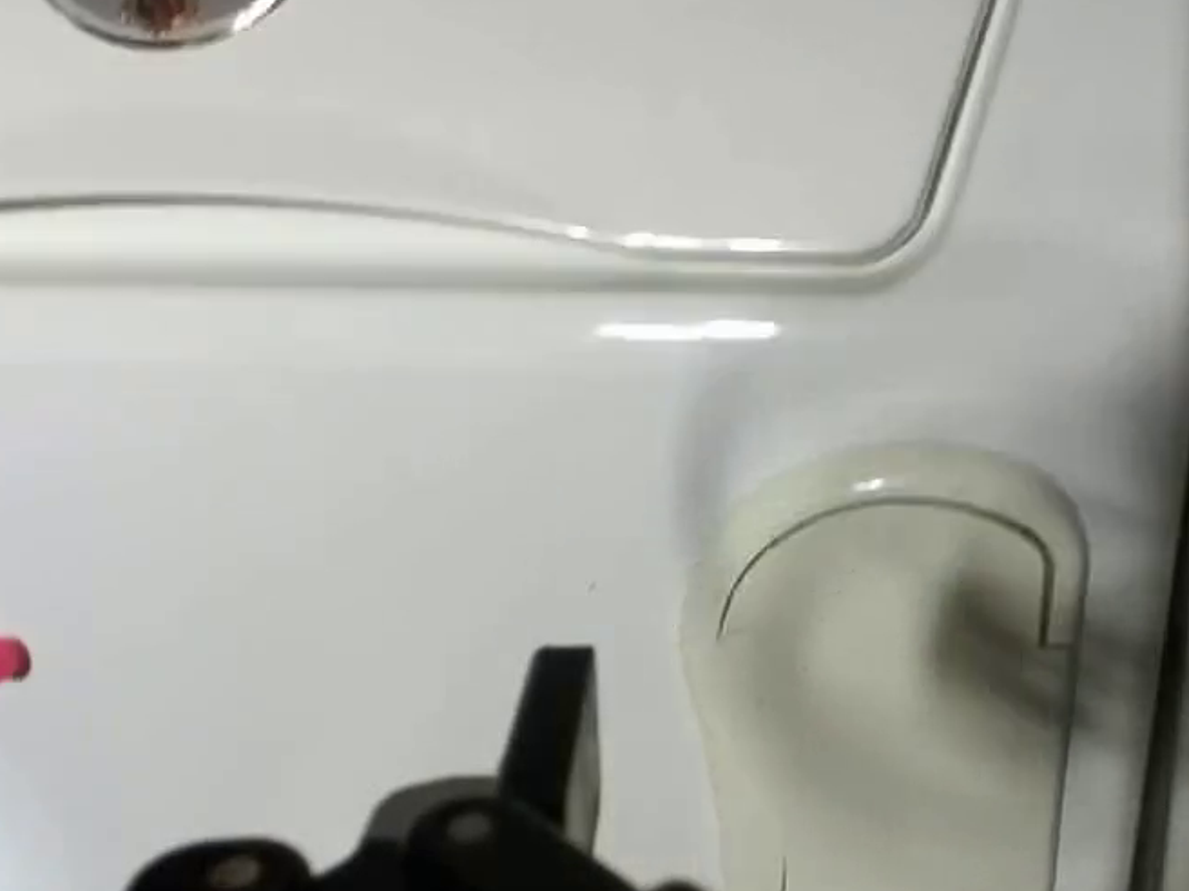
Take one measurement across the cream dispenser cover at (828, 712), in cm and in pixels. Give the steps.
Actual size ≈ 13.1 cm
Endpoints: (692, 701), (1067, 733)
Apparent size = √((1067 − 692)² + (733 − 701)²) = 376 px
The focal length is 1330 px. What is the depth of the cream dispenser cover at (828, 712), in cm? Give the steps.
Distance from the camera = focal length × actual size / apparent size = 1330 × 13.1 / 376 = 46.3 cm
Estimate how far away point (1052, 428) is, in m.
0.425
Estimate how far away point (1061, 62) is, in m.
0.421
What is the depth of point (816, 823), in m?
0.492
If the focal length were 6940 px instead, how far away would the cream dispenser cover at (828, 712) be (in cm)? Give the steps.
Distance from the camera = focal length × actual size / apparent size = 6940 × 13.1 / 376 = 241.8 cm
